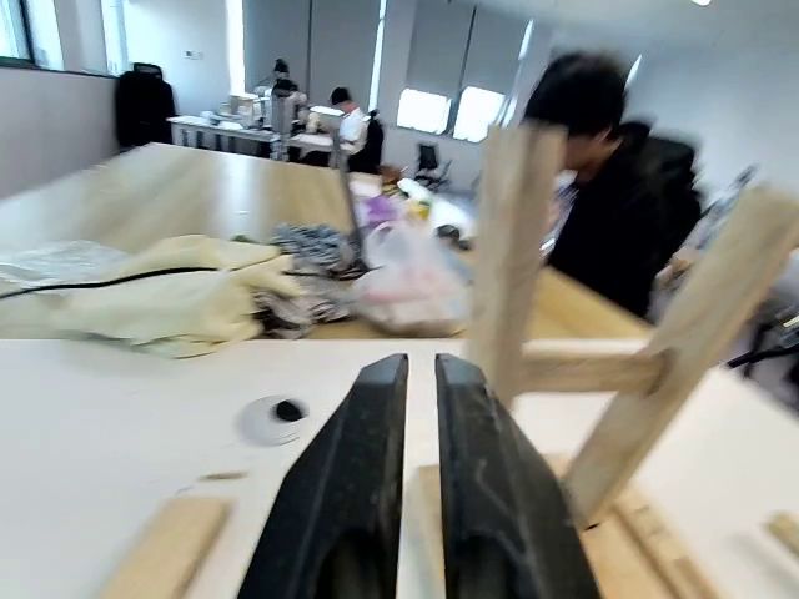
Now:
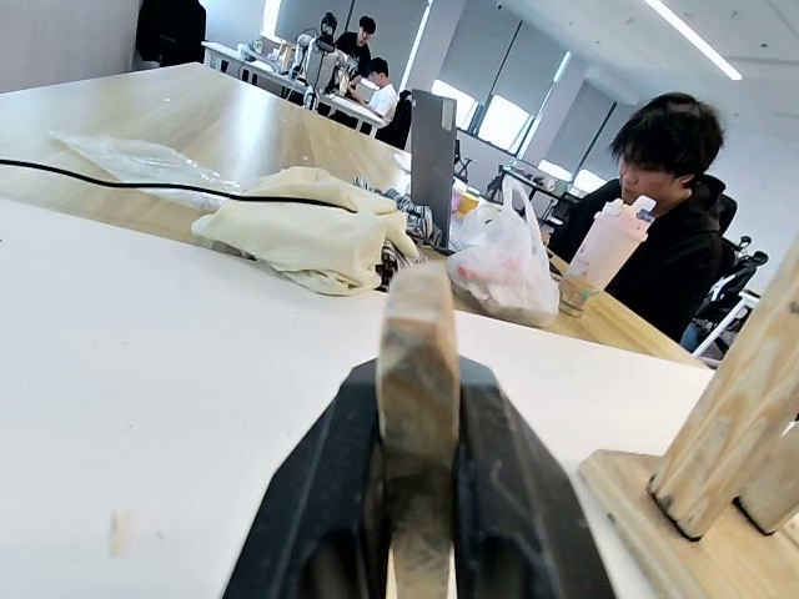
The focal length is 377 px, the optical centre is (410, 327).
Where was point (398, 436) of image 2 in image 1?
moved
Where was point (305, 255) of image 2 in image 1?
[153, 326]
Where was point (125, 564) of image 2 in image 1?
out of view
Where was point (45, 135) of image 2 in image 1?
out of view
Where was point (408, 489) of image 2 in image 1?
moved
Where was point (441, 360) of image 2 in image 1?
moved
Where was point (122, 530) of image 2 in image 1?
out of view
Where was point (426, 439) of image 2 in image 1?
moved
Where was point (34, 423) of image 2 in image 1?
out of view
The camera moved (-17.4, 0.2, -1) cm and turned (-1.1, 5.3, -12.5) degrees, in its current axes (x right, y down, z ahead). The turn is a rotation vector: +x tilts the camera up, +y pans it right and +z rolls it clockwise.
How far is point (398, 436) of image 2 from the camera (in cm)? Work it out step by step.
Same point in image 1: it moved, so can't triangulate
Depth ≈ 6.2 cm
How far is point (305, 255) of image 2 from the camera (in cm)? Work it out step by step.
Same point in image 1: (153, 326)
Lens distortion: small
Without the rotation = (153, 326) rotated by (1.1, -5.3, 12.5) degrees = (106, 255)
Shift in x = 106 - 305 = -199 px
Pixels from centre = 106 - 410 = -304 px
Depth = (focal length * move right - pixels from centre * move ahead) / shift = (377 * (-17.4) - (-304) * (-1)) / (-199) = (-6559.8 - 304) / (-199) = -6863.8 / (-199) = 34.5 cm
